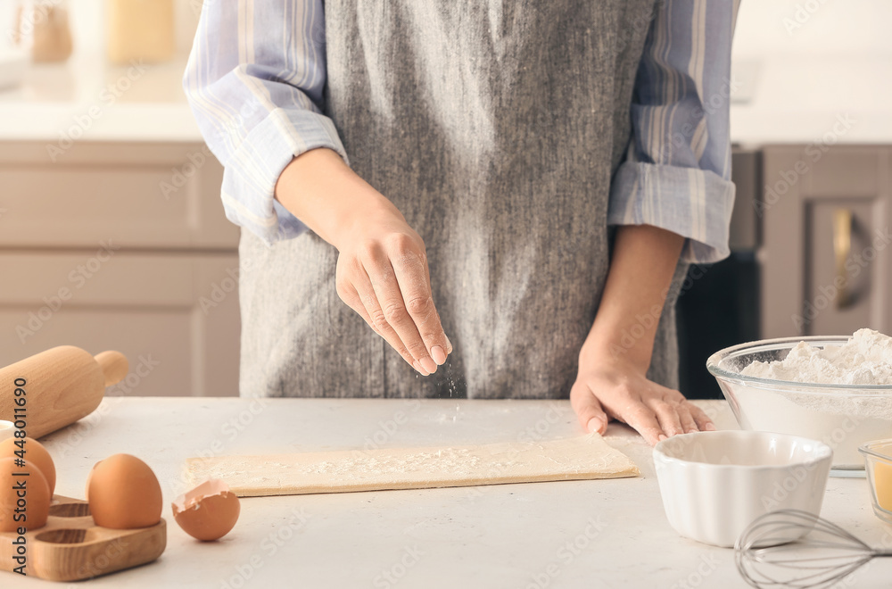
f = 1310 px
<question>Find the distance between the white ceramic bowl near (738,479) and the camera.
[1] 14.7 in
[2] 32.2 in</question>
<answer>2</answer>
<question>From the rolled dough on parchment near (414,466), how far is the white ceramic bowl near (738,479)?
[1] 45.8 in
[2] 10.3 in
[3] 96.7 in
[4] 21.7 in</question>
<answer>2</answer>
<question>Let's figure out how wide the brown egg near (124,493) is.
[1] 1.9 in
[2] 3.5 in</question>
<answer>1</answer>
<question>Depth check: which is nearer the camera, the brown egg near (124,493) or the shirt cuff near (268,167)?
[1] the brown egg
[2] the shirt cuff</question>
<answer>1</answer>
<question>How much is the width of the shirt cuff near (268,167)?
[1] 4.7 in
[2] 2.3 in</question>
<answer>1</answer>
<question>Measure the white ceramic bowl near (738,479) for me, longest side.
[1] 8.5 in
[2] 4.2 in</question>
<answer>2</answer>
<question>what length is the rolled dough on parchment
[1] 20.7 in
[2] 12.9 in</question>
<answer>2</answer>
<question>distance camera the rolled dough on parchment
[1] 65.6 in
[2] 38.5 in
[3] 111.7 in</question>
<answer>2</answer>
